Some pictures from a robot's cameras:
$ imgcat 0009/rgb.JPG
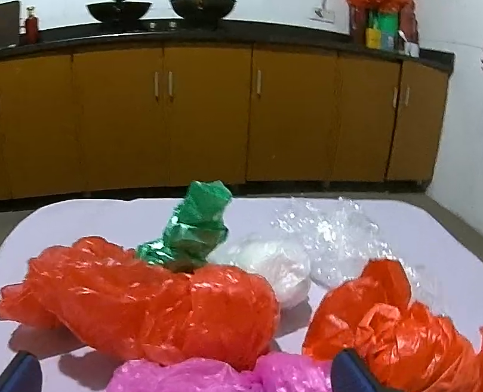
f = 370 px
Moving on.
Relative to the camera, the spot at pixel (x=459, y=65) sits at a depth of 168.8 centimeters.
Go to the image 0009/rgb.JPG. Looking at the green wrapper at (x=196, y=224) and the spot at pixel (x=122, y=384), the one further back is the green wrapper at (x=196, y=224).
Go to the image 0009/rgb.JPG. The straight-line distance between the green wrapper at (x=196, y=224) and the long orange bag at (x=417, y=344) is 14.9 centimeters.
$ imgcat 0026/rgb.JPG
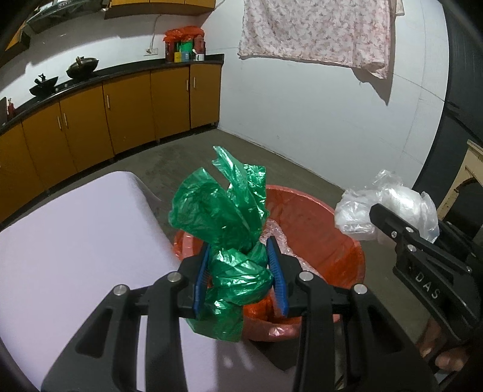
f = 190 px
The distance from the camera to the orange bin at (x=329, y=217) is 31.6 centimeters.
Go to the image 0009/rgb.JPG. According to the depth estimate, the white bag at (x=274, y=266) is 25.9 centimeters from the camera.
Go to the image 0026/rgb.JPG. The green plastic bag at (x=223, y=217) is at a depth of 9.5 centimeters.
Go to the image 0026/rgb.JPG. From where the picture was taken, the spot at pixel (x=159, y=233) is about 25.8 centimeters away.
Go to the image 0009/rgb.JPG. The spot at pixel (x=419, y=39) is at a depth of 196.9 centimeters.
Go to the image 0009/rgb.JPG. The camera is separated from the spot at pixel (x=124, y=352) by 18.5 centimeters.
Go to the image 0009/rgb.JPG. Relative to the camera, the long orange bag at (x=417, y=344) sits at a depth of 16.8 centimeters.
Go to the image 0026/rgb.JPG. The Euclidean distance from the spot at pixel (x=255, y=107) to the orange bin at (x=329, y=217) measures 144.8 centimeters.
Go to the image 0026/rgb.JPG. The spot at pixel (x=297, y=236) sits 38.1 centimeters from the camera.
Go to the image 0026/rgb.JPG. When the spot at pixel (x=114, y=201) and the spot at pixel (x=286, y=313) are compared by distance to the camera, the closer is the spot at pixel (x=286, y=313).
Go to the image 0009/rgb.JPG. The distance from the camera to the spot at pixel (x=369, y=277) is 21.1 centimeters.
